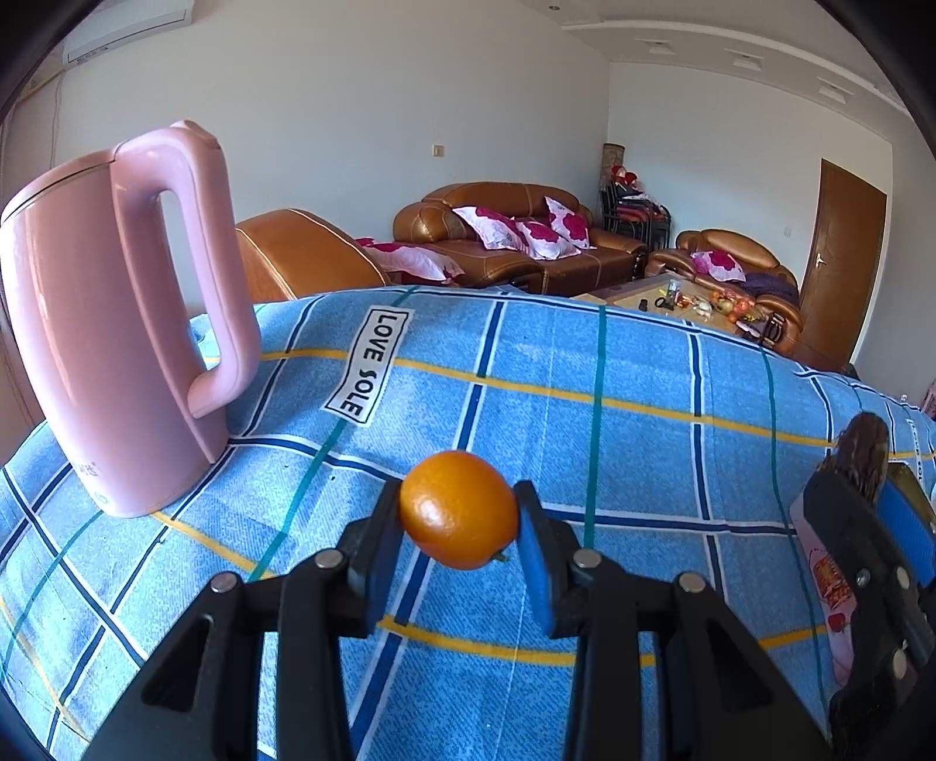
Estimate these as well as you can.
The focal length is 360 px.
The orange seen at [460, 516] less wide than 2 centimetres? no
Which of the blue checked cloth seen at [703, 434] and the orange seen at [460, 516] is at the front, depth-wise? the orange
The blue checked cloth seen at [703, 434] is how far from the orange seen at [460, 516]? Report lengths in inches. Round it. 8 inches
